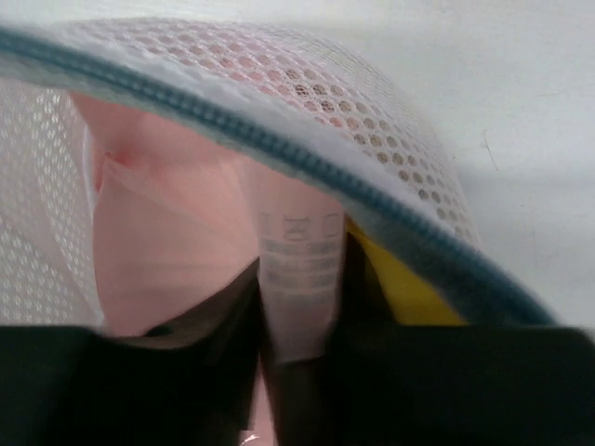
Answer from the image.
To be in line with the pink bra at pixel (168, 261), the fingertips should slide 7 centimeters to the left.
Looking through the camera, the care label at pixel (296, 269) is about 9 centimeters away.
